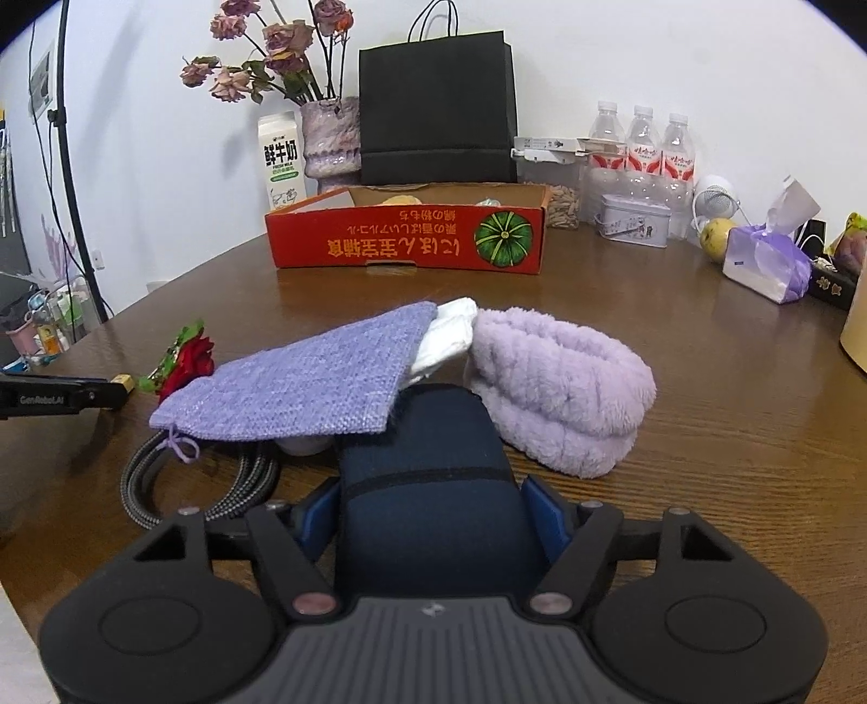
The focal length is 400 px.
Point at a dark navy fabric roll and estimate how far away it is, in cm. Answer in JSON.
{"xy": [434, 519], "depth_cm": 11.0}
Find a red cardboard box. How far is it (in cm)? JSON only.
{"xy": [338, 228], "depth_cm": 41.6}
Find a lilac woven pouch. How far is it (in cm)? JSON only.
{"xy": [335, 382], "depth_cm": 16.5}
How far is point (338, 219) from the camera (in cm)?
40.8
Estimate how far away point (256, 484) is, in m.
0.169
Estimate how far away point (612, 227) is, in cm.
51.5
